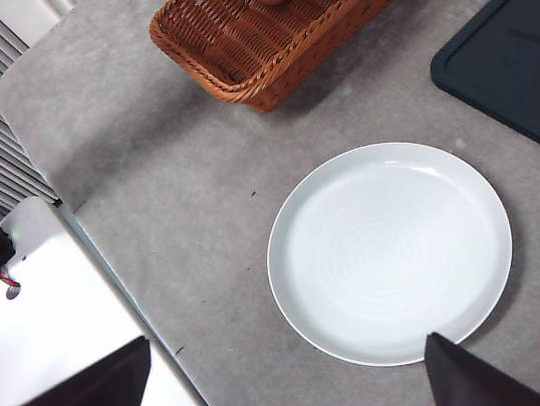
### Which side edge of the image, right or left, would the plate at (390, 250) reach if pushed sideways along the longest route out?
1: left
2: right
1

### Is the horizontal gap from the plate at (390, 250) to the left edge bigger than half the image width?
1: no
2: yes
2

